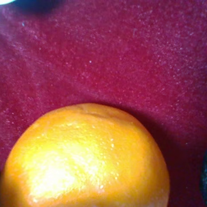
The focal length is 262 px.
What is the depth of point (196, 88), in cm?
13.6
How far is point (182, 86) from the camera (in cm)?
13.6
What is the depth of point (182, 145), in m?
0.148
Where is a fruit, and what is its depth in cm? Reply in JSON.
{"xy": [85, 159], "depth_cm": 9.5}
